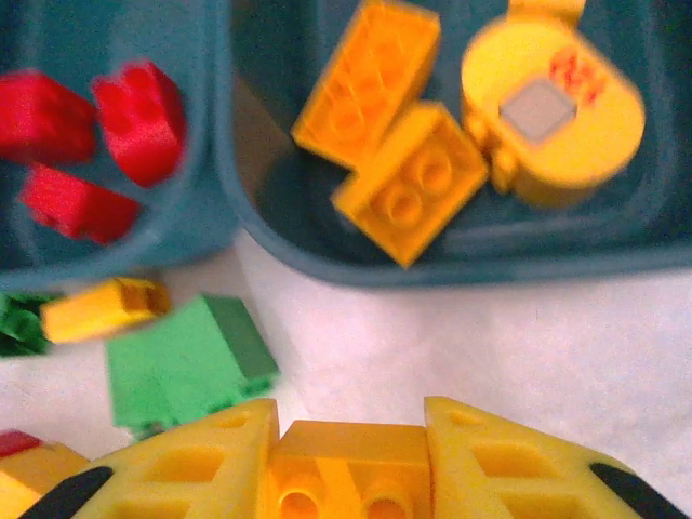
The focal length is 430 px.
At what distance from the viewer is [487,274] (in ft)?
0.336

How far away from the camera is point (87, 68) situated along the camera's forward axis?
0.753 feet

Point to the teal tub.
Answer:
[433, 265]

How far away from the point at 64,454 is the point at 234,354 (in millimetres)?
114

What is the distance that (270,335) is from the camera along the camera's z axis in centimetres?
18.4

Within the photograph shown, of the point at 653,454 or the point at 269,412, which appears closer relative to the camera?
the point at 269,412

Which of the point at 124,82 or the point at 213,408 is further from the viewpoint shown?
the point at 124,82

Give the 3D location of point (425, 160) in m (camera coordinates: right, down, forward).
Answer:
(0.029, -0.034, 0.144)

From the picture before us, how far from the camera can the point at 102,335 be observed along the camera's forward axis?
0.193m

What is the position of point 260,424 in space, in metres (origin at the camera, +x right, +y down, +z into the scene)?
(-0.015, 0.030, 0.077)

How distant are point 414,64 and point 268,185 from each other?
0.243ft

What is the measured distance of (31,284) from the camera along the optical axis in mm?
138

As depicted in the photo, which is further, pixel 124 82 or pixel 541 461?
pixel 124 82

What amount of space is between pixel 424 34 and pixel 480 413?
0.460 ft

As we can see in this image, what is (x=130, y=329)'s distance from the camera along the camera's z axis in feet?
0.663

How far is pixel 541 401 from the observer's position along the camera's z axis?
0.507 ft

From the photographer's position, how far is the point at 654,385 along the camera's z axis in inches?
5.77

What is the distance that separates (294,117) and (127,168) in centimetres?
8.5

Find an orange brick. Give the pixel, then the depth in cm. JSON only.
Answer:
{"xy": [348, 476], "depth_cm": 7.6}
